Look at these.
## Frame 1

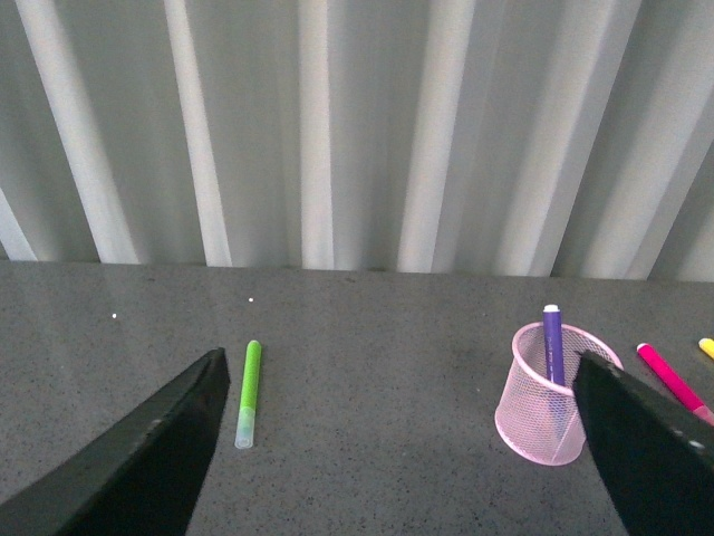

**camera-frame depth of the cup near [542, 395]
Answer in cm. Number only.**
36.0

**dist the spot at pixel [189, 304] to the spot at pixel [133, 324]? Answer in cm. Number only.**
7.1

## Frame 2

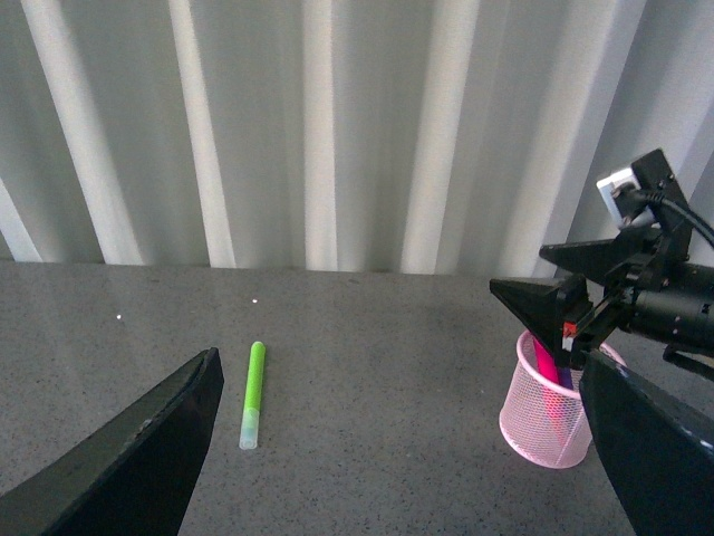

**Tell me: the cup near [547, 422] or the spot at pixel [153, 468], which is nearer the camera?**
spot at pixel [153, 468]

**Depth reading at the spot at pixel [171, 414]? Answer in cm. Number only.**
7.7

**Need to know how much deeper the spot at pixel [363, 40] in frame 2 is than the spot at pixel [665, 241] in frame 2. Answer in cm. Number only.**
24.0

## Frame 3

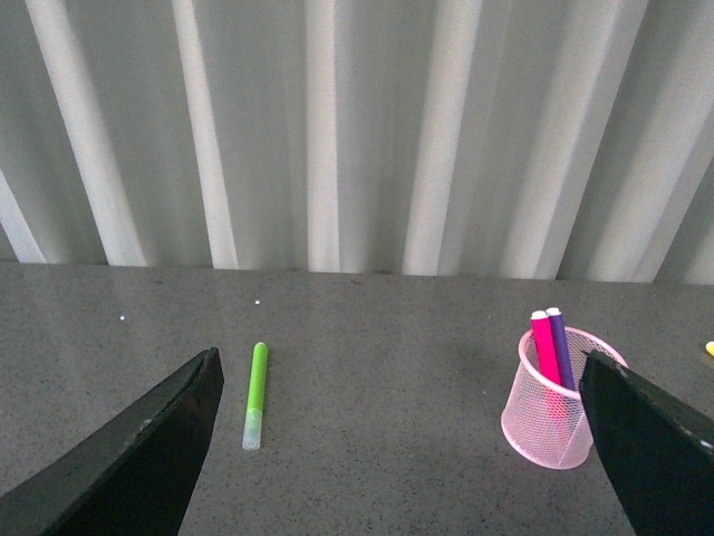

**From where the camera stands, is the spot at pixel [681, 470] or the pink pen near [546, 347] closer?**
spot at pixel [681, 470]

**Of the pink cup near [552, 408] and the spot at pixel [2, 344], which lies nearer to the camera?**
pink cup near [552, 408]

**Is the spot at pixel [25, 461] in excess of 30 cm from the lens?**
Yes

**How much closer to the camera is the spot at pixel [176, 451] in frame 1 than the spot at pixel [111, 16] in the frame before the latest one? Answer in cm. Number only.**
42.9

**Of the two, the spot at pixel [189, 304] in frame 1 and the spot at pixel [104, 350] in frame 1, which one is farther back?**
spot at pixel [189, 304] in frame 1

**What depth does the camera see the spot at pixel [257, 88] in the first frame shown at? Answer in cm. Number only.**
55.9

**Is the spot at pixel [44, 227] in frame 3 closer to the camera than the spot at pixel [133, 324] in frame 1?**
No

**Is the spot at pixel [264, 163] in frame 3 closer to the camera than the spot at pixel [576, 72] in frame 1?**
No

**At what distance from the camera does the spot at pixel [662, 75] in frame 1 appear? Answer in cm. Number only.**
54.5

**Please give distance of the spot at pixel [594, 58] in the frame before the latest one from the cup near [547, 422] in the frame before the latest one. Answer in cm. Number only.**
41.6

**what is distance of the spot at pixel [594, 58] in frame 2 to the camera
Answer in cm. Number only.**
51.2

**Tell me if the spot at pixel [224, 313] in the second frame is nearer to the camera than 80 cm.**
Yes

